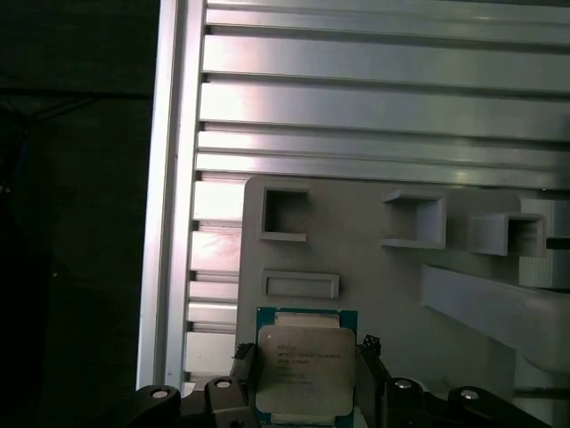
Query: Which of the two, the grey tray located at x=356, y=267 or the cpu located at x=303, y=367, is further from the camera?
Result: grey tray
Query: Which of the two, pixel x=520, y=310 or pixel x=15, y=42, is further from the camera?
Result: pixel x=15, y=42
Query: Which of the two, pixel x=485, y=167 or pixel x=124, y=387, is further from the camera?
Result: pixel x=124, y=387
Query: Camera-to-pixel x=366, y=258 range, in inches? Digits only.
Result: 10.7
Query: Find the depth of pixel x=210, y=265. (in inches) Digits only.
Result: 11.0
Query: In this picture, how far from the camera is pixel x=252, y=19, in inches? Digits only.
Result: 11.3
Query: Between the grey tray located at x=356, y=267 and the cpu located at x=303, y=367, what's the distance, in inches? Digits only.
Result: 5.2
